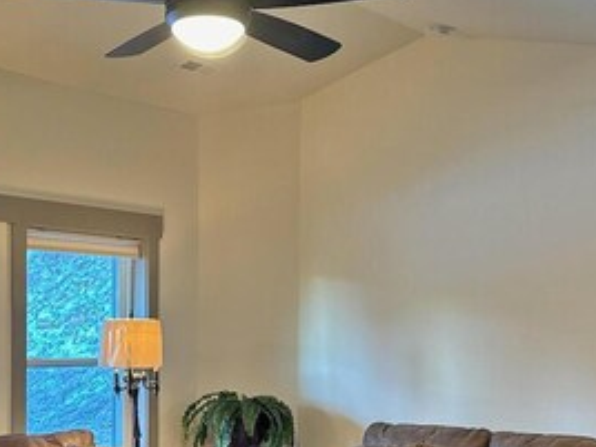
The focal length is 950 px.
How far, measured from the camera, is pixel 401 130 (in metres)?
5.85

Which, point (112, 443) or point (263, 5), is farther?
point (112, 443)

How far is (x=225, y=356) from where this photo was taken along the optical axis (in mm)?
6178

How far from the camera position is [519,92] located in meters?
5.41

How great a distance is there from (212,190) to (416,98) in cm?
145

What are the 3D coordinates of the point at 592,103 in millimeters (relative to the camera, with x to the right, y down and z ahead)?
(1504, -598, 5146)

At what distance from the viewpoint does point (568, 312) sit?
16.7 feet

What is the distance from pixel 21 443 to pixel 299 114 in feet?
9.27

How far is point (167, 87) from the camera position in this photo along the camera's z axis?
5.80 metres

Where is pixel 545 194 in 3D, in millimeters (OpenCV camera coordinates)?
(1313, -138, 5253)

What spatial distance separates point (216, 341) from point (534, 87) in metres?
2.48

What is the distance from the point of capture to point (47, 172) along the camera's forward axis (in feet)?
17.6

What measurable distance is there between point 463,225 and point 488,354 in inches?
29.5

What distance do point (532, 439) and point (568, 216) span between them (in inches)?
46.7

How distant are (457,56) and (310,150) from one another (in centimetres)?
111

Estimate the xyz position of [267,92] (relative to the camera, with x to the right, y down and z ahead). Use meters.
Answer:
(-0.20, -0.81, 6.10)

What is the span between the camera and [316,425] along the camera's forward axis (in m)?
5.98

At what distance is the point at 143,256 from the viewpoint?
5927 millimetres

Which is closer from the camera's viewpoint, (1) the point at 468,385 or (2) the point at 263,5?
(2) the point at 263,5

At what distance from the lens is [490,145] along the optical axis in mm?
5493
